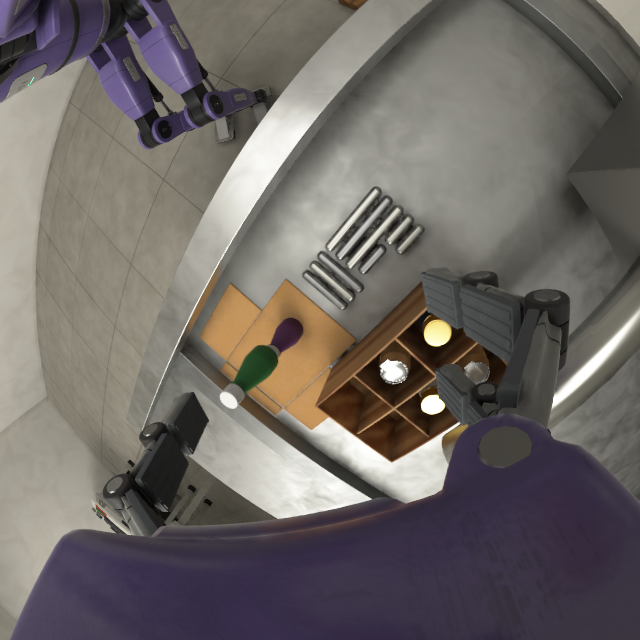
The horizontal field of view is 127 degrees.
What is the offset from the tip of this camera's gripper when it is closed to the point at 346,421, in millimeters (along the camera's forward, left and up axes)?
(244, -41, -114)

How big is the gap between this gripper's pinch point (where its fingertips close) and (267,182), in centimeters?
26.5

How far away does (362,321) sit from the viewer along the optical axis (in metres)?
0.418

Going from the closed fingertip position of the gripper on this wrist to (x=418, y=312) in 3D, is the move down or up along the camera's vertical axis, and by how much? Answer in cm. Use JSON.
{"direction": "up", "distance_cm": 3.7}

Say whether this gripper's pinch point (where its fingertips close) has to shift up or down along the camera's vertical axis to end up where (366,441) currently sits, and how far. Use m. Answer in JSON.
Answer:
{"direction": "down", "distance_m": 0.144}

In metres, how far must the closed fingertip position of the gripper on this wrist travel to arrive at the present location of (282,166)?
0.270

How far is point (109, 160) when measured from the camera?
127.2 cm

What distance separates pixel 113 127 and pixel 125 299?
1.153m

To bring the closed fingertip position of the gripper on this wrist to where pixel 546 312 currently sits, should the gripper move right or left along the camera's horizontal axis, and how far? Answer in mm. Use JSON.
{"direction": "right", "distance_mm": 62}

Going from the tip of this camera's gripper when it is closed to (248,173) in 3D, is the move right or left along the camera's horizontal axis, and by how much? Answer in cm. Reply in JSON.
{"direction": "left", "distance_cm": 8.4}

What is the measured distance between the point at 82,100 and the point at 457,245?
100.41 inches

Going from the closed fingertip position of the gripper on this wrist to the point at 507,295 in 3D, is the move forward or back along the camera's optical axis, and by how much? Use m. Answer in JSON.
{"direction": "back", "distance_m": 0.068}

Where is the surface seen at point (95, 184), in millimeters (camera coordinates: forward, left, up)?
(1366, 1501, 906)

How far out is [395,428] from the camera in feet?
1.463

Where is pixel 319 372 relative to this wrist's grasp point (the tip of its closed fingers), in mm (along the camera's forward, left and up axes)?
(328, -3, -58)

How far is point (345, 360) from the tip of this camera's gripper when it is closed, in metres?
0.280

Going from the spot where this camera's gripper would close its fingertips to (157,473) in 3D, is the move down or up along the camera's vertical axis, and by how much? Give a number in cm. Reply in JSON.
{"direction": "down", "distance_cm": 3.2}

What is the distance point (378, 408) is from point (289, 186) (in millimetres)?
333

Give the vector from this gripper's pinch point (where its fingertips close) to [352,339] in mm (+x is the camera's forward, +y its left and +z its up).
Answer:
(285, -52, 0)

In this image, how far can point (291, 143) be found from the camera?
289mm
